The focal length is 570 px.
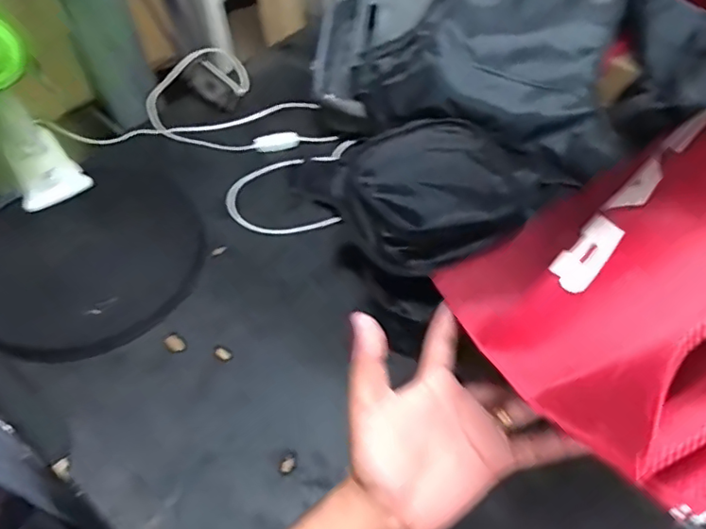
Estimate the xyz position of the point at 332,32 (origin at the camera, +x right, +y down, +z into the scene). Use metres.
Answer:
(-0.030, -0.328, 0.807)

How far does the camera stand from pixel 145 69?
1.457 meters

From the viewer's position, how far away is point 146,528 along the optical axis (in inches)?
18.91

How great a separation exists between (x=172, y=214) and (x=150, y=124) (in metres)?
0.258

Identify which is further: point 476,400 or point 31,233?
point 31,233

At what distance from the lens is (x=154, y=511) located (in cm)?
49.0

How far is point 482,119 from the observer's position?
0.701 metres

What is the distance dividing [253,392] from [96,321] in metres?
0.197

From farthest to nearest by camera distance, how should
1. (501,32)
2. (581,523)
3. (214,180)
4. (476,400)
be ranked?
1. (214,180)
2. (501,32)
3. (581,523)
4. (476,400)

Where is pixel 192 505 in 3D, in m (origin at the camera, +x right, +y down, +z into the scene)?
(-0.139, 0.209, 0.488)

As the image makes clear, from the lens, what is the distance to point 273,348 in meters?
0.604

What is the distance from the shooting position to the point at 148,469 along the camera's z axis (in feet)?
1.696

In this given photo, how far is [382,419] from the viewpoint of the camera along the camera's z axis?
333mm

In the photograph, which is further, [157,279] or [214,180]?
[214,180]

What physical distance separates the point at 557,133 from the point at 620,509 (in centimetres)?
40.8

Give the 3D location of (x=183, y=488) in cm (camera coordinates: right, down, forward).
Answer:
(-15.0, 19.8, 49.8)

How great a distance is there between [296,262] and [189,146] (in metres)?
0.299

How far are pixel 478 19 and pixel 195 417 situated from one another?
552 mm

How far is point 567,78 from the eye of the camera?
67.6 centimetres

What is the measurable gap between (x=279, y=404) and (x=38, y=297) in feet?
1.005

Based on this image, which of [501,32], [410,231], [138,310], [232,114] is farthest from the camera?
[232,114]

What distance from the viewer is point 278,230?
721 millimetres

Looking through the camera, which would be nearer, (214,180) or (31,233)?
(31,233)
